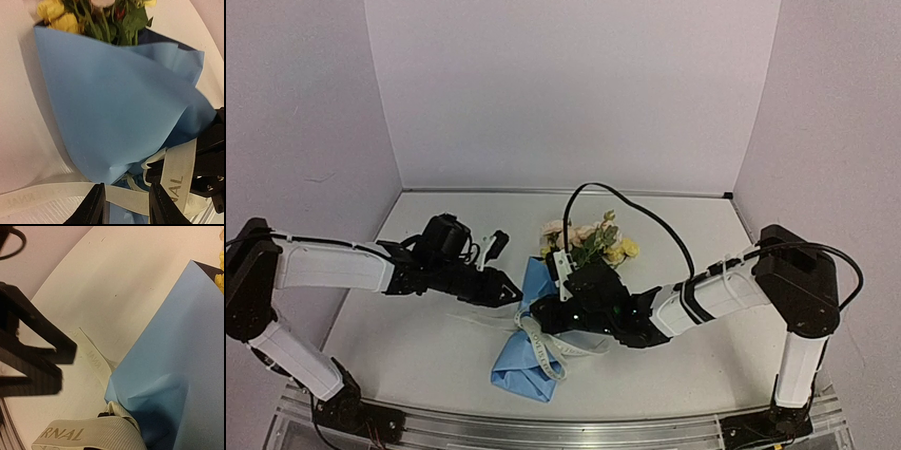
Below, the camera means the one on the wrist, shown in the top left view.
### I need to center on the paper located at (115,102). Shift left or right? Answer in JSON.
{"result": "left"}

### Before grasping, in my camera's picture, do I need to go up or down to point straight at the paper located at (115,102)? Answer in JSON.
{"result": "up"}

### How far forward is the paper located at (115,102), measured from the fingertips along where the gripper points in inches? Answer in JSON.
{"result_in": 2.1}

